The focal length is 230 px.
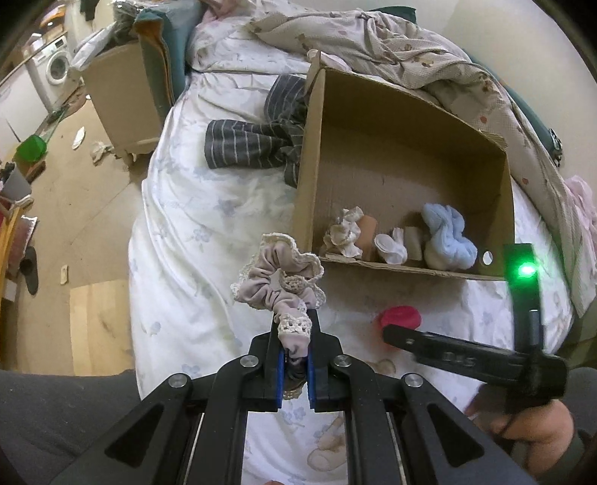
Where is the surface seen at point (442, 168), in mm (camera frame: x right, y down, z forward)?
(230, -121, 307)

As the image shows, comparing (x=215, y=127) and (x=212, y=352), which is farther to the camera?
(x=215, y=127)

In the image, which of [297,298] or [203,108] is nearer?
[297,298]

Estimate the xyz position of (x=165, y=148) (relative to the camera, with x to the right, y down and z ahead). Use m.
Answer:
(-0.205, -0.149, 0.298)

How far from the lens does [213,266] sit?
0.23m

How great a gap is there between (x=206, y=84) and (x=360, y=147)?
38.1 cm

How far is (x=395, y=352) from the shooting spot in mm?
227

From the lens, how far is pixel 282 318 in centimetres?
9.1

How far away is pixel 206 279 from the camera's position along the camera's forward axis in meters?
0.23

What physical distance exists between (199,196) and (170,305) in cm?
13.7

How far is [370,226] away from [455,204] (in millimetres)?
180

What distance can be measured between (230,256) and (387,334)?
177mm

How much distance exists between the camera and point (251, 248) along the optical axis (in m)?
0.25

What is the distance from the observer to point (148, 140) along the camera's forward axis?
27.96 inches

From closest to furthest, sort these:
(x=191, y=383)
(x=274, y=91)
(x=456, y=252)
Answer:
(x=191, y=383)
(x=456, y=252)
(x=274, y=91)

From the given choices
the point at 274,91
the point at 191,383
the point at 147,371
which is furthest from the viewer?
the point at 274,91

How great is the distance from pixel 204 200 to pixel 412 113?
0.889 ft

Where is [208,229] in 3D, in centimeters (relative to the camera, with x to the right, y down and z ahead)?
(-10.3, -1.6, 25.2)

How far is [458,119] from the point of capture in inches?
7.85

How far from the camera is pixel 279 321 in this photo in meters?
0.09

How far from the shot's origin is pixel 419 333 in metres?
0.15

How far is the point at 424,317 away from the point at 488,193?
211 mm
